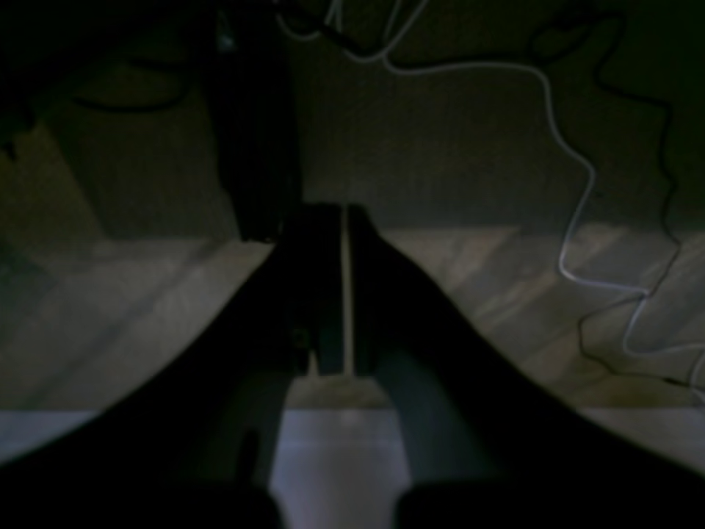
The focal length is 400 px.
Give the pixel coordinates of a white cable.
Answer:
(576, 220)

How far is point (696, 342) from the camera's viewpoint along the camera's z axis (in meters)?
0.989

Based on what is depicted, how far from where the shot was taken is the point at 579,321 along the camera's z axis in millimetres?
919

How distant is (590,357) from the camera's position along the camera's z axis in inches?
40.00

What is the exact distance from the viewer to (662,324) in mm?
938

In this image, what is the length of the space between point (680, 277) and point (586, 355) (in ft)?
0.903

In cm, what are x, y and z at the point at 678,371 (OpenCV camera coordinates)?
(85.3, 28.0, 106.9)

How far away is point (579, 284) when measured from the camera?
844 millimetres

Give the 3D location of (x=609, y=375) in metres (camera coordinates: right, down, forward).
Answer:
(0.673, 0.290, 1.069)

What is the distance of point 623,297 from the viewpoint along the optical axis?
873 millimetres

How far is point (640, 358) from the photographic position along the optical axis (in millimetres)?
1028

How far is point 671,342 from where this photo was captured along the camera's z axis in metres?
0.986

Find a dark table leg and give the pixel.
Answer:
(252, 146)

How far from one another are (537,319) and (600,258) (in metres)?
0.192
